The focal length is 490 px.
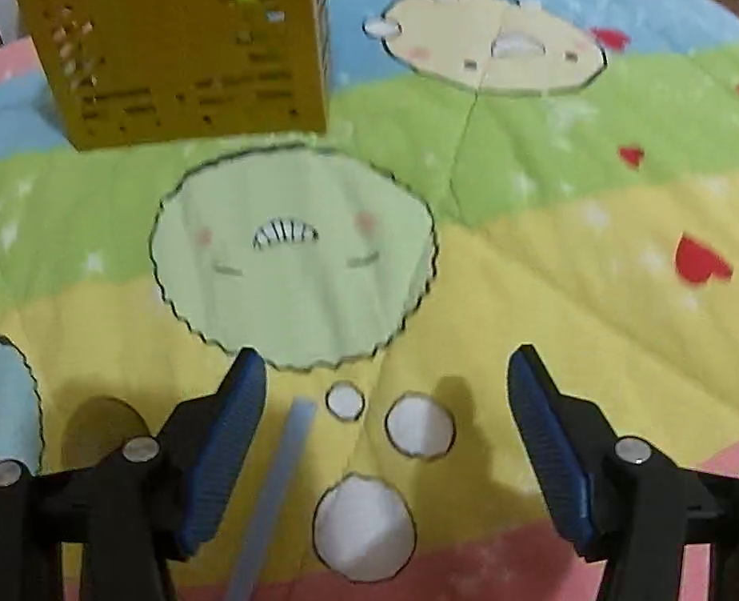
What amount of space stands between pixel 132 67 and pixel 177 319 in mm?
130

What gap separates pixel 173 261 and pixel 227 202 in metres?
0.036

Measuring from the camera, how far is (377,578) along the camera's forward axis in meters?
0.121

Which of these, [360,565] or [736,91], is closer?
[360,565]

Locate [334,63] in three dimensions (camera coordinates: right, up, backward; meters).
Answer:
(-0.021, 0.138, -0.265)

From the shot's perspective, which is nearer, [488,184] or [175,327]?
[175,327]

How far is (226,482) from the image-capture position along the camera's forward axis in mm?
90

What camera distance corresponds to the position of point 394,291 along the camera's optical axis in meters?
0.175

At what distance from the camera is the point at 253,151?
22.1cm

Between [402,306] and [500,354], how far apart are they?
0.123ft

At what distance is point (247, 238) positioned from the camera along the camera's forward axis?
190 millimetres

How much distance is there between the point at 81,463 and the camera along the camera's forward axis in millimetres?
139

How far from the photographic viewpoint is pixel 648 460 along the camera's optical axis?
0.240 feet

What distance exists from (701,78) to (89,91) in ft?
1.184

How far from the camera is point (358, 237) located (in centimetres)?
18.9

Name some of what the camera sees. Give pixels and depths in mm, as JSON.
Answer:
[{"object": "quilt", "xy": [542, 258], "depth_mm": 176}, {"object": "pale blue stick", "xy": [263, 531], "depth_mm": 131}, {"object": "upright yellow holder", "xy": [191, 18], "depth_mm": 183}]

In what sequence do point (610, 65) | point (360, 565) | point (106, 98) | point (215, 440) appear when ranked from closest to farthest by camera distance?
point (215, 440) → point (360, 565) → point (106, 98) → point (610, 65)

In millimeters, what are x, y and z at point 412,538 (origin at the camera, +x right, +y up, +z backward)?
(11, -68, -127)
